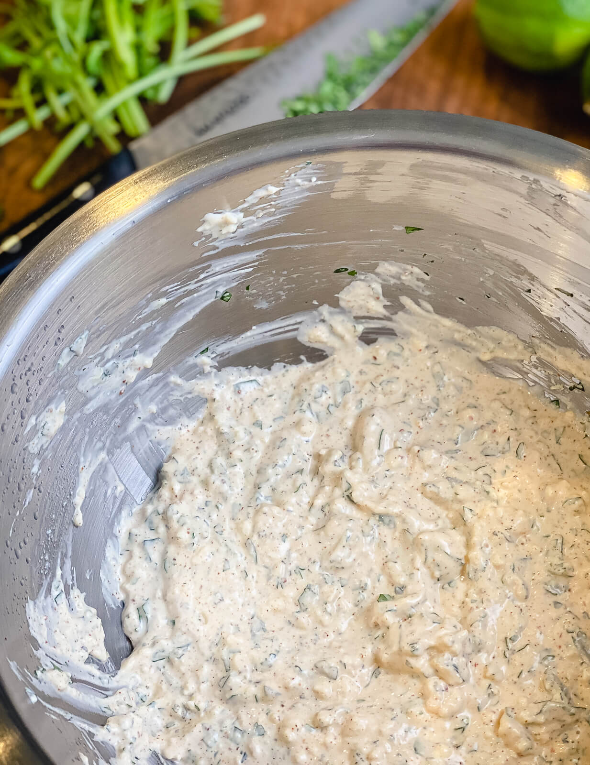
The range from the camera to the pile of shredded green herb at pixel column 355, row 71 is 0.476 metres.
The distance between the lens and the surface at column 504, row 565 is 0.389 metres.
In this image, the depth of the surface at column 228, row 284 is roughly 0.405 metres.
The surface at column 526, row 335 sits 0.406 metres from the camera.
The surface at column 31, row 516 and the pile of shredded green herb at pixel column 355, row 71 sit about 0.253 metres from each other.
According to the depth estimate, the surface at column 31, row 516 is 0.368 metres from the camera.
